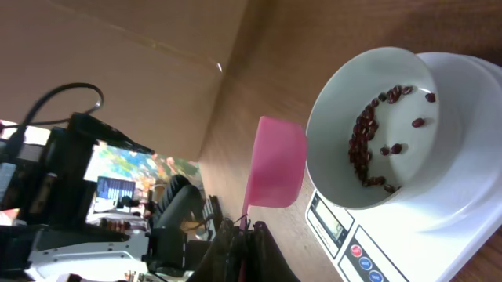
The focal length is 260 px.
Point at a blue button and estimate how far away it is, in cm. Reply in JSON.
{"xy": [365, 262], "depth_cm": 23.1}
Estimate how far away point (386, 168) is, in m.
0.21
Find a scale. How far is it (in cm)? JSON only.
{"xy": [409, 240], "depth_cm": 19.5}
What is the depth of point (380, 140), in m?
0.22
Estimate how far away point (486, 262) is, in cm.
17.0
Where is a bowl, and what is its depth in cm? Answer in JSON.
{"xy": [387, 66], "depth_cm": 19.6}
